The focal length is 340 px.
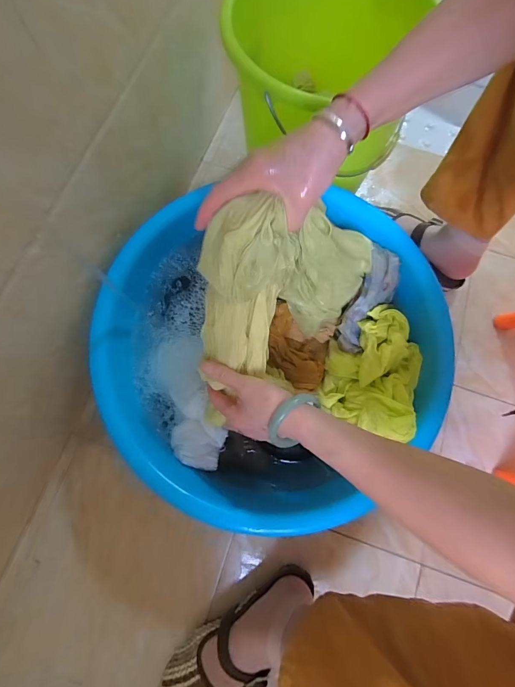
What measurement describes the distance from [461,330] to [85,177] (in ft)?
2.232

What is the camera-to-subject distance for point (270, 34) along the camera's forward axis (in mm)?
477

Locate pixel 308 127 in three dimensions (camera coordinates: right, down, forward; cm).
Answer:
(4.5, -19.0, 27.8)

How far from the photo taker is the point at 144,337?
51.9 centimetres

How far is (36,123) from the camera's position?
31.2cm

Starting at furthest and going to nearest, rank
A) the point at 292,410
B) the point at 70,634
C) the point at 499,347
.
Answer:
the point at 499,347, the point at 70,634, the point at 292,410

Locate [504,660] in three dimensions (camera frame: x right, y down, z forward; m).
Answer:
(0.179, 0.226, 0.267)

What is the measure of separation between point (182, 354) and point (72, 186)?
0.866 ft

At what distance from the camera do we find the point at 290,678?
38.2 cm

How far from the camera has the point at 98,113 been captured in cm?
37.8

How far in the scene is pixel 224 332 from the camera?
15.91 inches

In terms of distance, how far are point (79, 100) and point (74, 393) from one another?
409mm

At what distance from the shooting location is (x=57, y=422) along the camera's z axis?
54.5 cm

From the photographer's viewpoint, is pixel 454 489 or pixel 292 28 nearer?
pixel 454 489

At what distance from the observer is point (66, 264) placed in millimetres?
433

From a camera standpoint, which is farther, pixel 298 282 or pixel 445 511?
pixel 298 282

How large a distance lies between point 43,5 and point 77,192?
171 mm

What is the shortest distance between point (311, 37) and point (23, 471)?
802mm

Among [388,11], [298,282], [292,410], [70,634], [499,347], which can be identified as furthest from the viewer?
[499,347]

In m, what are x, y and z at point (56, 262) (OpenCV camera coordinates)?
(-0.246, -0.103, 0.414)

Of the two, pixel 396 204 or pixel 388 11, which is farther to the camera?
pixel 396 204

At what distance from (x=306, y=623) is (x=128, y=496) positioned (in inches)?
12.75

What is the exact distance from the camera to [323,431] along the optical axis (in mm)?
334
